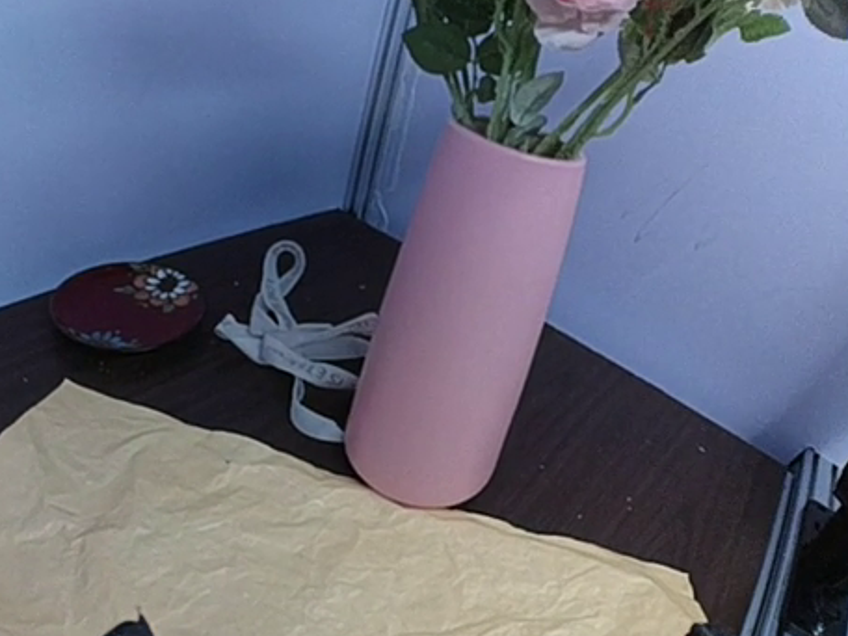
* **camera-to-dark red round dish at column 129, row 307 distance (m):** 0.579
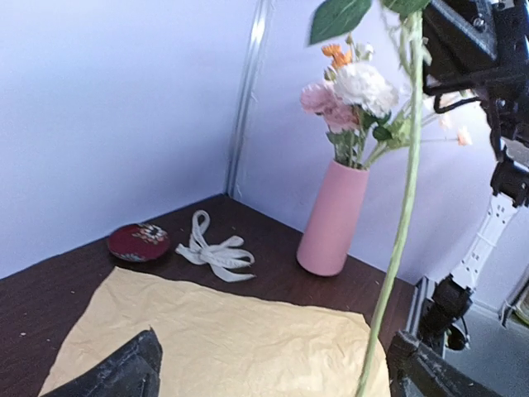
* **camera-to-pink vase at column 329, row 231 distance (m):** 0.603
